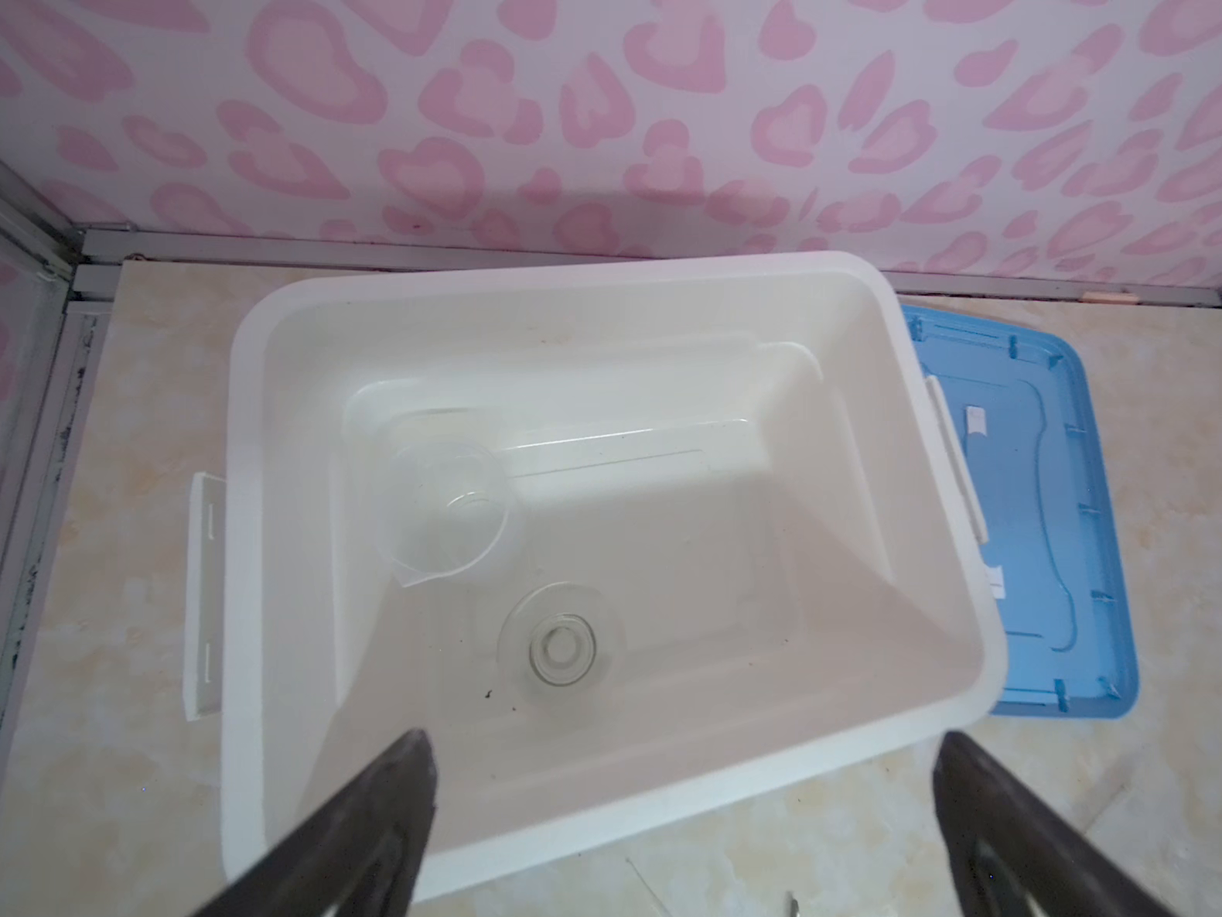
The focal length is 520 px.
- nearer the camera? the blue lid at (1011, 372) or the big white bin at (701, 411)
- the big white bin
